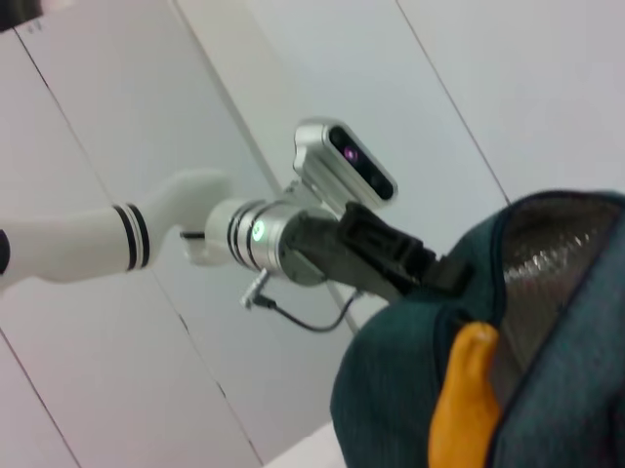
I need the actual distance from the spot at pixel 184,135 to the spot at pixel 44,358, not the on-screen one.
(A) 286 centimeters
(B) 135 centimeters
(C) 30 centimeters
(D) 64 centimeters
D

How far away does the spot at pixel 134,311 sit from the point where this was shot?
(A) 662 centimeters
(B) 312 centimeters
(C) 147 centimeters
(D) 69 centimeters
C

Tell me which of the spot at pixel 468,256 and the spot at pixel 325,362 sits nearer to the lens.
(A) the spot at pixel 468,256
(B) the spot at pixel 325,362
A

Find the distance between the spot at pixel 184,135 and the camera.
(A) 152 centimeters
(B) 79 centimeters
A

what is distance of the spot at pixel 44,358 to the camera
(A) 84 centimeters
(B) 143 centimeters
(C) 242 centimeters
(D) 50 centimeters
B

Checking: how far is the spot at pixel 325,362 from the spot at pixel 134,311?
(A) 108 centimeters
(B) 11 centimeters
(C) 50 centimeters
(D) 23 centimeters
C

How far off is the spot at pixel 176,260 from the spot at pixel 214,105?
(A) 41 centimeters
(B) 22 centimeters
A

In this picture, how far from the camera is the spot at pixel 214,105?
(A) 89 centimeters
(B) 153 centimeters
(C) 52 centimeters
(D) 30 centimeters
B

